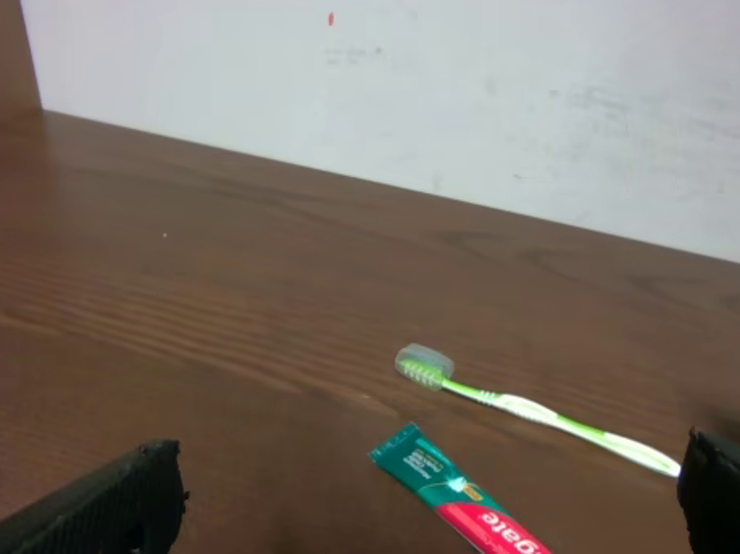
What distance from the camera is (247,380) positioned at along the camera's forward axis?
338mm

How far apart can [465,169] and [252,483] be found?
0.432 metres

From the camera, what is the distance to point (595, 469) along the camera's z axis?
0.994 feet

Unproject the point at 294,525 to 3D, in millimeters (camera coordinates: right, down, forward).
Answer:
(-36, 122, 259)

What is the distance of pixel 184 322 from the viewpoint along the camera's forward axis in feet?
1.245

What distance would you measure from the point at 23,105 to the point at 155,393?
1.745ft

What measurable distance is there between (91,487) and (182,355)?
0.288 meters

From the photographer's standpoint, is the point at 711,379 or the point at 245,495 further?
the point at 711,379

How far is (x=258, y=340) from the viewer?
0.373 metres

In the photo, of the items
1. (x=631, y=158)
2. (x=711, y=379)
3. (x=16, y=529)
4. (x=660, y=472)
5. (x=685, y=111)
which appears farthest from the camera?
(x=631, y=158)

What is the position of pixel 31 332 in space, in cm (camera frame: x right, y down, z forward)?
(-21.6, 3.6, 35.7)

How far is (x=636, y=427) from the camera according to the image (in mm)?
336

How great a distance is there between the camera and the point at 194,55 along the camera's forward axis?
60.9 centimetres

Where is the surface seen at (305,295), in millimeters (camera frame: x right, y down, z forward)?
(-50, 15, 423)

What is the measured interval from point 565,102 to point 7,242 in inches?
20.66

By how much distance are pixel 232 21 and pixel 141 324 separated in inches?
14.62

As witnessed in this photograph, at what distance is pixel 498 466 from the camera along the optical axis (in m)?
0.299

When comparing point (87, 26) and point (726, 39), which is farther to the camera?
point (87, 26)

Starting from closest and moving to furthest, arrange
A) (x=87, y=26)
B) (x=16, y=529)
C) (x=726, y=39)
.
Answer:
(x=16, y=529) < (x=726, y=39) < (x=87, y=26)

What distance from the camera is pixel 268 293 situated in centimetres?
42.0

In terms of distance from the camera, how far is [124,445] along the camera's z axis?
0.952 feet

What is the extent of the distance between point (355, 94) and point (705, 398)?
0.454 metres

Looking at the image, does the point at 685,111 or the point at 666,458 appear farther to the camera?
the point at 685,111
